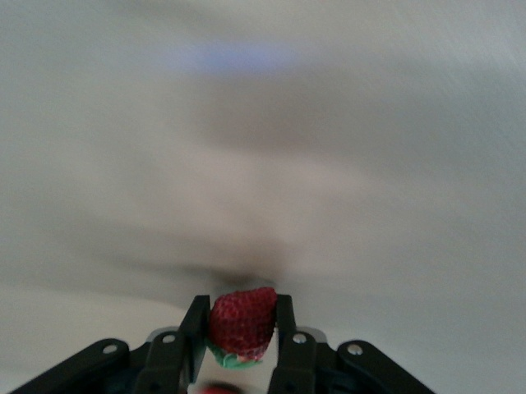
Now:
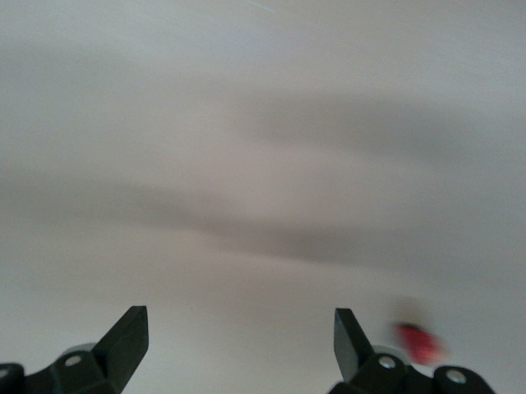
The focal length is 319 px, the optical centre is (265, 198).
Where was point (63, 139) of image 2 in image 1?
out of view
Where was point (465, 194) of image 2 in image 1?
[276, 207]
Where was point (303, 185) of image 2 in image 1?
[1, 181]
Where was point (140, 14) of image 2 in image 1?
out of view
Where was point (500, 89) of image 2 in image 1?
[304, 11]
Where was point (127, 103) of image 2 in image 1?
out of view
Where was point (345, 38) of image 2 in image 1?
out of view
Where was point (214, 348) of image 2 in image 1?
out of view
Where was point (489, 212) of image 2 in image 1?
[321, 238]
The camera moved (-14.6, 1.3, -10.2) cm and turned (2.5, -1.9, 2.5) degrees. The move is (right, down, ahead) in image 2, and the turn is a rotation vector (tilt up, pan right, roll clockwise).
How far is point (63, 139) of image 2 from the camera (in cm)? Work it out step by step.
Match in image 1: out of view, so can't triangulate
Depth ≈ 24.3 cm
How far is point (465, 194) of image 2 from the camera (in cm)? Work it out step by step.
Match in image 1: (276, 207)
Lens distortion: small
With the camera's turn undone = (276, 207) rotated by (-2.5, 1.9, -2.5) degrees = (287, 220)
Parallax in x = 287 - 465 = -178 px
Pixels from centre = 287 - 265 = 22 px
Depth = (focal length * move right - pixels from centre * move ahead) / parallax = (319 * (-14.6) - 22 * (-10.2)) / (-178) = (-4657.4 - (-224.4)) / (-178) = -4433 / (-178) = 24.9 cm
